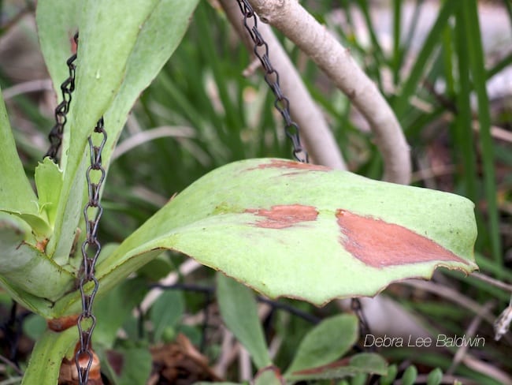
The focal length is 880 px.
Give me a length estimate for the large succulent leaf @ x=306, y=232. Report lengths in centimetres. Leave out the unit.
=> 18.7
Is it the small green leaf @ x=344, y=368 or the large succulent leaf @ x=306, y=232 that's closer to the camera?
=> large succulent leaf
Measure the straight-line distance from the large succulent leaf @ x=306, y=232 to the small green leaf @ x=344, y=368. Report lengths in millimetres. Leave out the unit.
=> 120
